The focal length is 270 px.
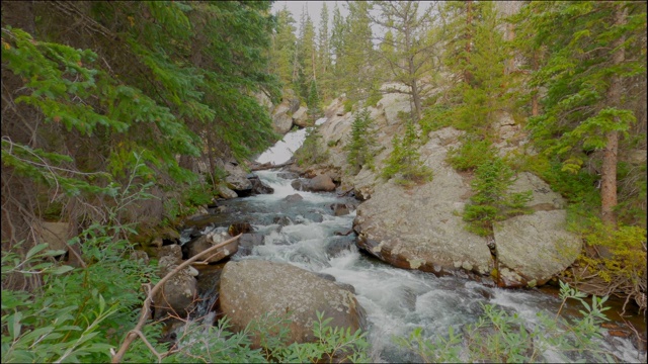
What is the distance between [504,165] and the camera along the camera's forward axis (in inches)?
312

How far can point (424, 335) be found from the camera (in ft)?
17.3

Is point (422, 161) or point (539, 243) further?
point (422, 161)

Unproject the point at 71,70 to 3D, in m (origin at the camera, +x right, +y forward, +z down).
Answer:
(-2.44, 2.63, -1.08)

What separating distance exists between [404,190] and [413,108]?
10.6 metres

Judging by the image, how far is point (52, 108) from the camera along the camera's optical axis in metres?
2.59

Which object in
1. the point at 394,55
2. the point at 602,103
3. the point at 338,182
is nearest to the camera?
the point at 602,103

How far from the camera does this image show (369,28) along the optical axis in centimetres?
1461

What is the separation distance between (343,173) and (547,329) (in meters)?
17.3

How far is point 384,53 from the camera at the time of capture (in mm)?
15086

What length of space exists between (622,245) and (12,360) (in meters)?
8.43

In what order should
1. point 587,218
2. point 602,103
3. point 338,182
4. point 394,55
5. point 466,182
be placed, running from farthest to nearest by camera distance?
point 338,182 → point 394,55 → point 466,182 → point 587,218 → point 602,103

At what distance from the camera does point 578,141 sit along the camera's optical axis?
20.6ft

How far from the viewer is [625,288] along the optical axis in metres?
5.70

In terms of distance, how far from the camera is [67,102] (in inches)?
116

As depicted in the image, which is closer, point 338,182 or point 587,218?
point 587,218

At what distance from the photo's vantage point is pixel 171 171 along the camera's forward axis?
3939 mm

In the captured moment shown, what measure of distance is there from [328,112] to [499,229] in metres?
29.9

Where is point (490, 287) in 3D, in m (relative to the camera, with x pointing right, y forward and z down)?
(4.13, 6.77, 2.63)

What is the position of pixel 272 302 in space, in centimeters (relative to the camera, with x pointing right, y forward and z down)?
(-93, 497, 220)

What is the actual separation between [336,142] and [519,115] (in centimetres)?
1350

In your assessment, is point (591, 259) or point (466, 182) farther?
point (466, 182)

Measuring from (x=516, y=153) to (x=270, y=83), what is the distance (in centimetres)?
927
